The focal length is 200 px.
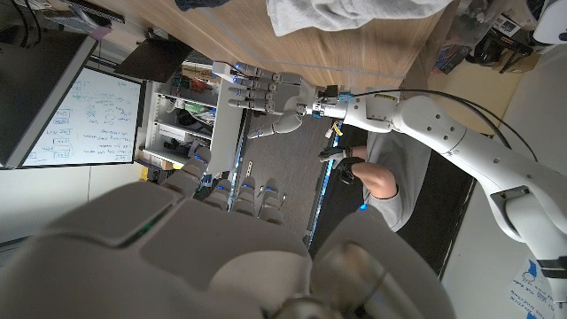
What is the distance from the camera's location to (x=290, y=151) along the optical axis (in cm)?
211.3

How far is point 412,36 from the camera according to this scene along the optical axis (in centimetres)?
35.7

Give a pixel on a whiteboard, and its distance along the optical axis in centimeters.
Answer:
[66, 120], 156.1 centimeters

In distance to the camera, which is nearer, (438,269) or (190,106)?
(438,269)

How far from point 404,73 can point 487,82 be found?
58.28 inches

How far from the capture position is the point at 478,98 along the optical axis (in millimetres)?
1423

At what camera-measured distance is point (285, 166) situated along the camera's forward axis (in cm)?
213.9

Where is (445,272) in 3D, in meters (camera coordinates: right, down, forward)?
(1.345, 0.812, 1.595)

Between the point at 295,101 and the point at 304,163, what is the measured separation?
63.71 inches

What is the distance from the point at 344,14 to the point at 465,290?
186.9cm

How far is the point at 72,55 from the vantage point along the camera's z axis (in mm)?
525

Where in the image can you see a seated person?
(376, 178)

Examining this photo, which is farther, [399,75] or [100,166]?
[100,166]

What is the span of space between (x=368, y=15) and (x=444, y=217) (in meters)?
1.992

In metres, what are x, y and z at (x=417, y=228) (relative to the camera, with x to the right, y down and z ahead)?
(1.204, 0.514, 1.711)

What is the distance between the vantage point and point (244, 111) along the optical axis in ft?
7.556

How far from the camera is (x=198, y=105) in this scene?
2.020m

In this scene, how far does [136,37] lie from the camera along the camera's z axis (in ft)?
2.932

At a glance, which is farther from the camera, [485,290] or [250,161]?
[250,161]
